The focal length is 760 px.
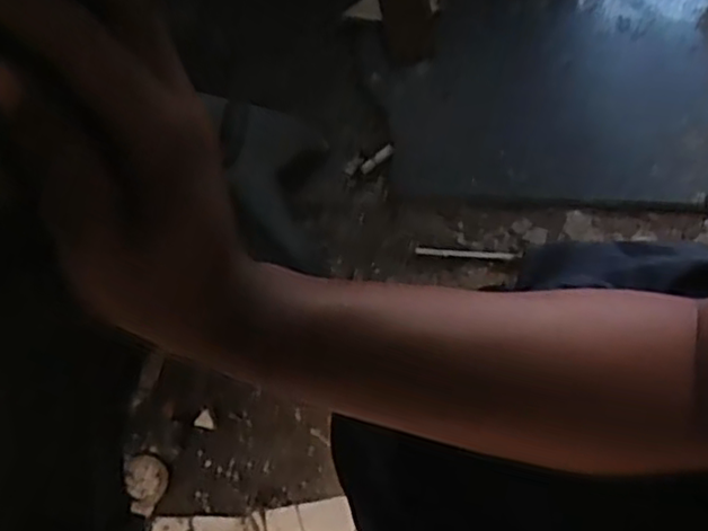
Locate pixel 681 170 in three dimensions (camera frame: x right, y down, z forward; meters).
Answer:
(0.289, -0.083, 0.647)

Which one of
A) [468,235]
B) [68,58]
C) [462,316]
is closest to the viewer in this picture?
[68,58]

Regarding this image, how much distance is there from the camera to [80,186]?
0.930 feet

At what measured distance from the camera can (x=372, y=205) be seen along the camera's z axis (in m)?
0.681

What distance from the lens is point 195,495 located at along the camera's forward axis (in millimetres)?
609

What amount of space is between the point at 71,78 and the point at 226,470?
41.3 cm

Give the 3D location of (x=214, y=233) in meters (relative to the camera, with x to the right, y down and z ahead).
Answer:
(-0.051, -0.011, 0.295)

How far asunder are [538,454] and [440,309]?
86 mm

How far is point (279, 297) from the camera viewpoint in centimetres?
32.2

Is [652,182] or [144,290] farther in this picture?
[652,182]

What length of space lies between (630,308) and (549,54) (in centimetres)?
37.4

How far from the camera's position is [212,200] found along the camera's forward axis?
0.962ft

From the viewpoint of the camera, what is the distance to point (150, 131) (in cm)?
28.0

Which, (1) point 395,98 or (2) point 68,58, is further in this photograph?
(1) point 395,98

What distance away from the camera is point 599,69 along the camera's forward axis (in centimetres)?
67.2

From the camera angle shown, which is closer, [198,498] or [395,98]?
[198,498]

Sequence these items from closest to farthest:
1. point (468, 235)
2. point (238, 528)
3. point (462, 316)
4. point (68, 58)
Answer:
point (68, 58), point (462, 316), point (238, 528), point (468, 235)

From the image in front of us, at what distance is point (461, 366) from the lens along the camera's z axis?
336 millimetres

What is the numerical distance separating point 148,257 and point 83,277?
25mm

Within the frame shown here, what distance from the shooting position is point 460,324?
0.350 m

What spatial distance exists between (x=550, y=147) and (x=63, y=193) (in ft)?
1.561

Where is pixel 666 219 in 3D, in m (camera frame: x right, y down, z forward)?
(0.269, -0.039, 0.628)

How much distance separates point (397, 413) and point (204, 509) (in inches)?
12.43
